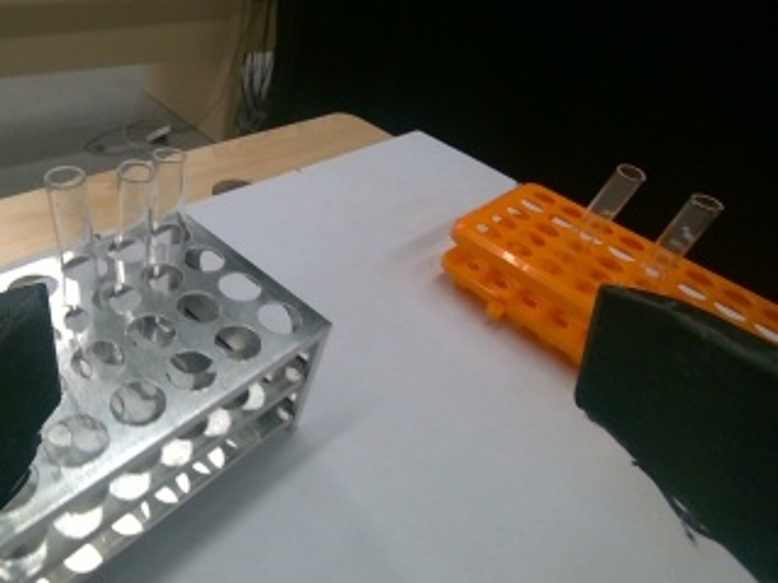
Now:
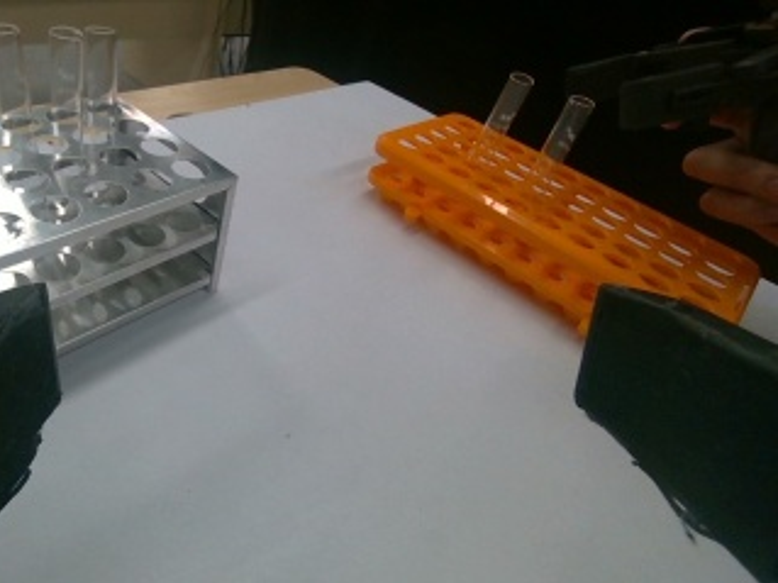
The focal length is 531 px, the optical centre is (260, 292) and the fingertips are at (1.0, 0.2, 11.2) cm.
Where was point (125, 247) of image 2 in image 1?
[209, 417]
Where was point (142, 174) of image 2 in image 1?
[227, 333]
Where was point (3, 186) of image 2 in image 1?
[78, 370]
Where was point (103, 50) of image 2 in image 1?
[172, 174]
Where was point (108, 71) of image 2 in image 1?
[174, 191]
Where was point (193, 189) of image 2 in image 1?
[287, 350]
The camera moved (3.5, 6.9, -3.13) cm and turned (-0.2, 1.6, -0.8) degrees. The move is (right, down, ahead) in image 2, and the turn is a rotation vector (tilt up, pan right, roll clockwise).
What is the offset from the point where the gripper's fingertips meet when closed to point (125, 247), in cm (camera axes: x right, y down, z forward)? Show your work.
Same point in image 1: (209, 417)
Lens distortion: small
Without the rotation = (209, 417) rotated by (0.2, -1.6, 0.8) degrees = (192, 415)
Shift in y = 415 - 247 = 168 px
Pixels from centre = 415 - 292 = 123 px
Depth = (focal length * move down - pixels from centre * move ahead) / shift = (531 * 6.9 - 123 * (-3.13)) / 168 = (3663.9 - (-384.99)) / 168 = 4048.89 / 168 = 24.1 cm
Right of the camera = (x - centre x) * depth / focal length = (125 - 260) * 24.1 / 531 = -6.1 cm
Down from the camera = (y - centre y) * depth / focal length = (247 - 292) * 24.1 / 531 = -2.0 cm
Offset = (right, down, depth) - fingertips = (-6.1, -2.0, 24.1) - (1.0, 0.2, 11.2) = (-7.1, -2.2, 12.9) cm
Between the fingers? no
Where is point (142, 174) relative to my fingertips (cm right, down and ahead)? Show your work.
Same point in image 1: (227, 333)
Lens distortion: small
Without the rotation = (227, 333) rotated by (0.2, -1.6, 0.8) degrees = (212, 331)
Shift in y = 331 - 174 = 157 px
Pixels from centre = 331 - 292 = 39 px
Depth = (focal length * move down - pixels from centre * move ahead) / shift = (531 * 6.9 - 39 * (-3.13)) / 157 = (3663.9 - (-122.07)) / 157 = 3785.97 / 157 = 24.1 cm
Right of the camera = (x - centre x) * depth / focal length = (142 - 260) * 24.1 / 531 = -5.4 cm
Down from the camera = (y - centre y) * depth / focal length = (174 - 292) * 24.1 / 531 = -5.4 cm
Offset = (right, down, depth) - fingertips = (-5.4, -5.4, 24.1) - (1.0, 0.2, 11.2) = (-6.4, -5.6, 12.9) cm
Between the fingers? no
